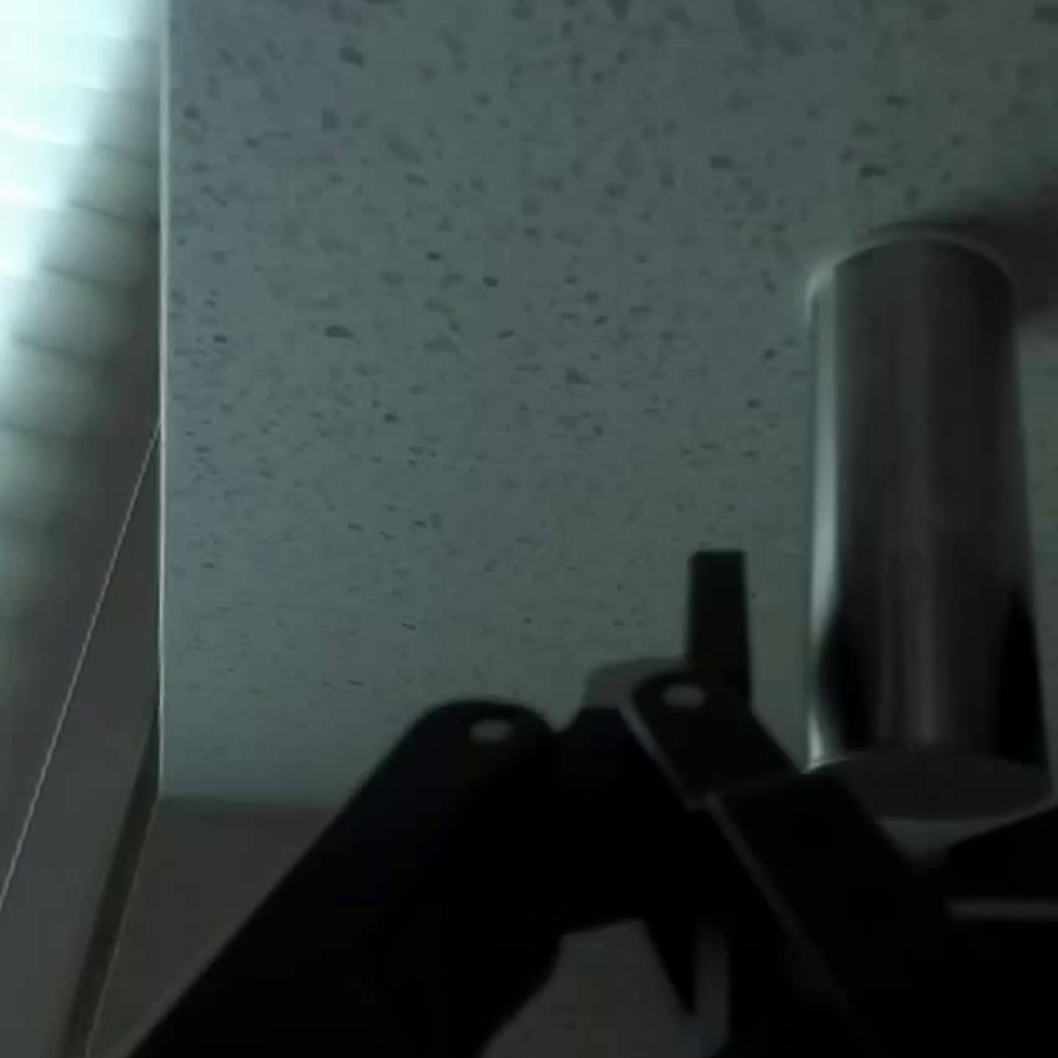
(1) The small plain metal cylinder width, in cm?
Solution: 2.9 centimeters
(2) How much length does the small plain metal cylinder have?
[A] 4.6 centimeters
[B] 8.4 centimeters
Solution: [B]
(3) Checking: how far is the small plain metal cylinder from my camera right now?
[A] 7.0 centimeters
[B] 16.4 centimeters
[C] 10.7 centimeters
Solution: [B]
